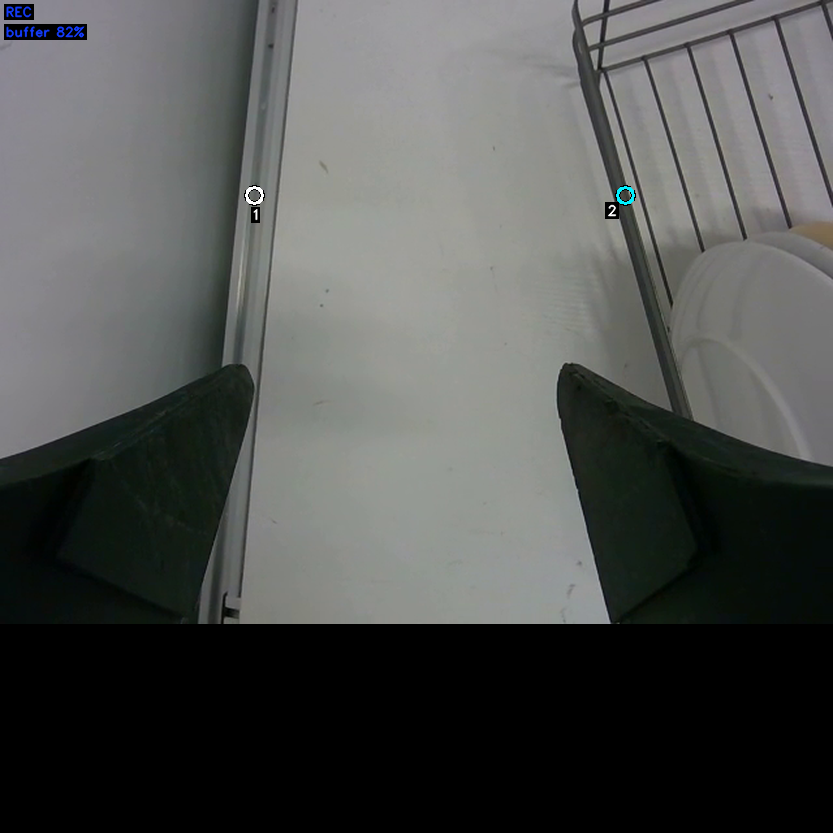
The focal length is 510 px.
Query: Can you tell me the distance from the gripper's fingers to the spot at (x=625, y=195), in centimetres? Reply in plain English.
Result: The distance from the fingertips to the spot at (x=625, y=195) is 29.5 centimeters.
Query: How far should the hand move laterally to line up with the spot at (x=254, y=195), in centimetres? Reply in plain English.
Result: Measured left/right from the fingertips, the spot at (x=254, y=195) sits 13.6 centimeters to the left.
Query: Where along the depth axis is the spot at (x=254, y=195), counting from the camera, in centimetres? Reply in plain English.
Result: The spot at (x=254, y=195) has a depth from the camera of 43.3 centimeters.
